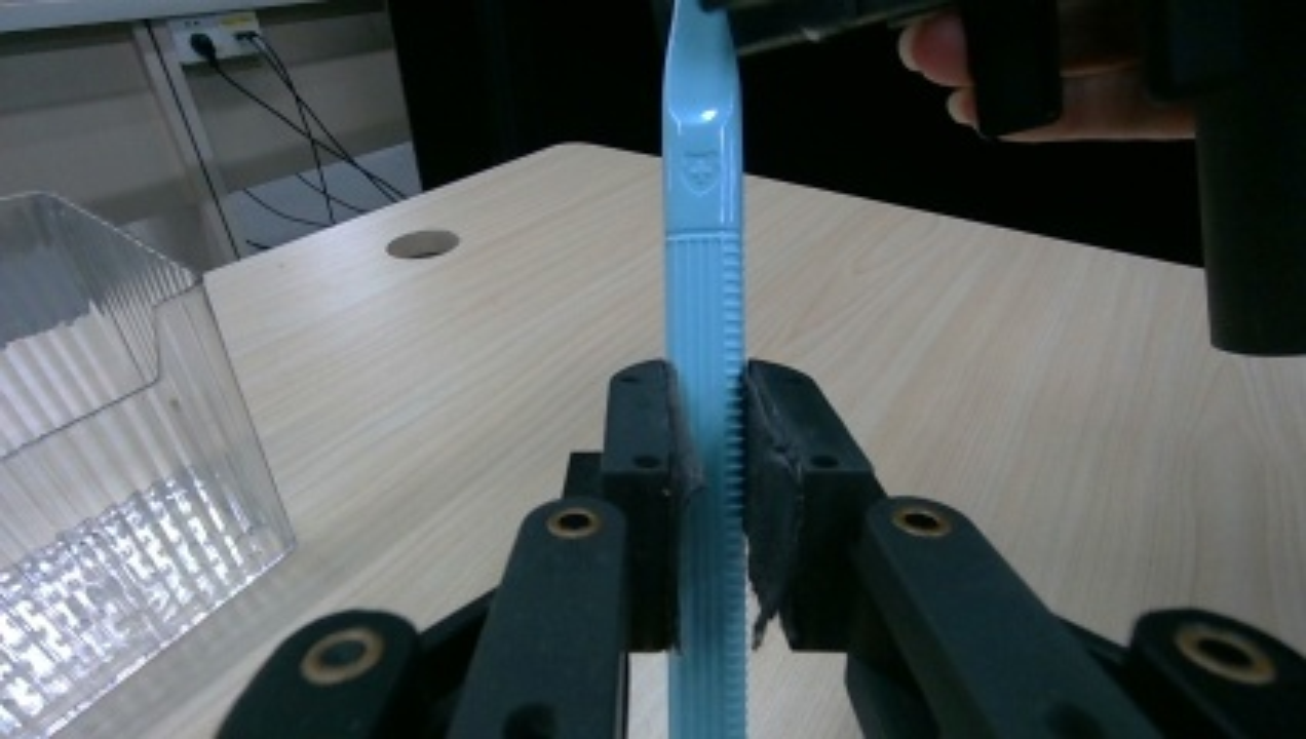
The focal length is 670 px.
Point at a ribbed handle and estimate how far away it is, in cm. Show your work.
Position in the image: (706, 331)
Edge pixels: (674, 369), (745, 369)
Size in pixels = 745 − 674 = 71 px
True size ≈ 1.0 cm
Distance = focal length × true size ÷ size in pixels = 670 × 1.0 ÷ 71 = 9.4 cm
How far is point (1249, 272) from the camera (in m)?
0.139
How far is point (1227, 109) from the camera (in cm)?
13.4
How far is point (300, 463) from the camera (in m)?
0.274
